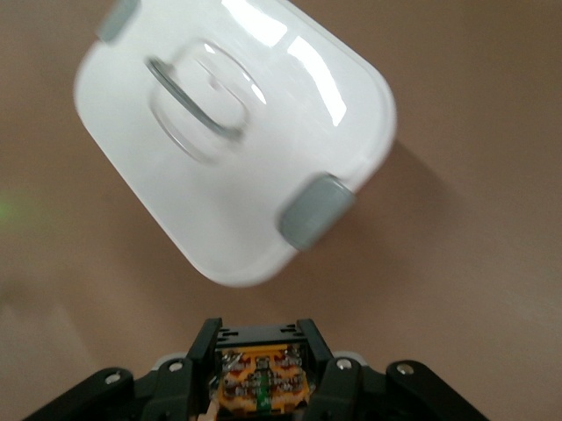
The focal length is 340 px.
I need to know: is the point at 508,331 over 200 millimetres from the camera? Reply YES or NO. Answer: YES
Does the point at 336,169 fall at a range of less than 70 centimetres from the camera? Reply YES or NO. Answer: YES
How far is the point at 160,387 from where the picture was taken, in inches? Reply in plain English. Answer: In this image, the depth of the point at 160,387 is roughly 4.0 inches.
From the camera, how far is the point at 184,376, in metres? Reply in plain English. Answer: The z-distance from the camera to the point at 184,376 is 0.110 metres.
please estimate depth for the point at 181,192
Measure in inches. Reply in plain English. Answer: The point at 181,192 sits 13.2 inches from the camera.
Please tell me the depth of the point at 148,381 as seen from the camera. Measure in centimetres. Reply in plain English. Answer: The range from the camera to the point at 148,381 is 11.4 centimetres.
